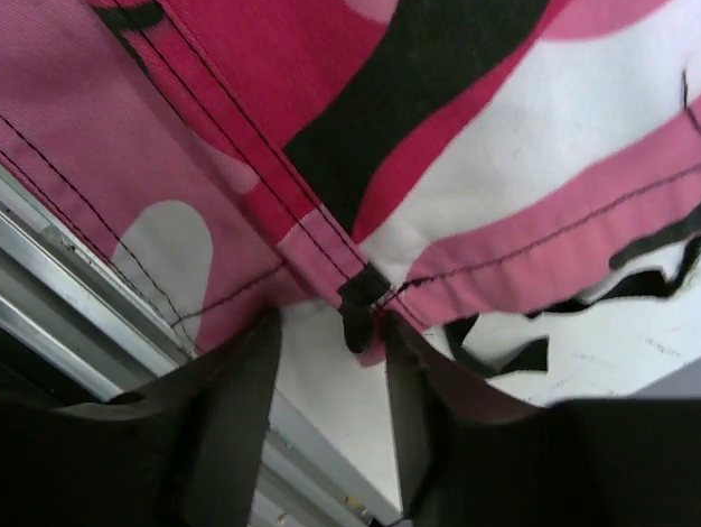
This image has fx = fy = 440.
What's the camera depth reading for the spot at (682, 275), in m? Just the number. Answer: 0.174
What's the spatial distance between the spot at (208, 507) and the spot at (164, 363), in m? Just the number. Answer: 0.098
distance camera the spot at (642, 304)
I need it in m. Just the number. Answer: 0.178
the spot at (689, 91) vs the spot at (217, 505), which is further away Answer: spot at (689, 91)
